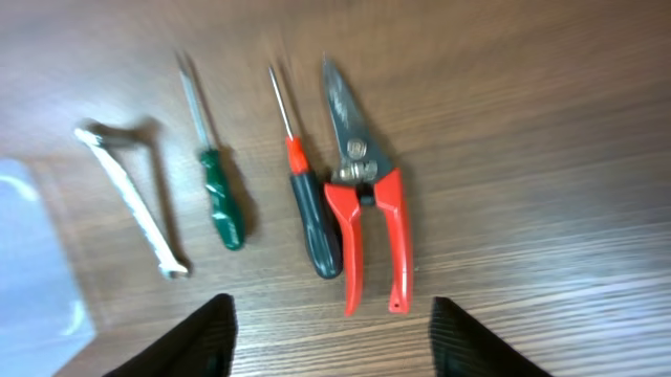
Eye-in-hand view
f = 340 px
depth at the pliers (cm): 21.9
depth at the wrench (cm): 22.1
the pliers side-to-side offset from the jaws (cm): right by 2.2
Up/down to aim the gripper at the wrench (camera frame): up
sideways offset of the wrench from fingertips (cm): left by 16.0
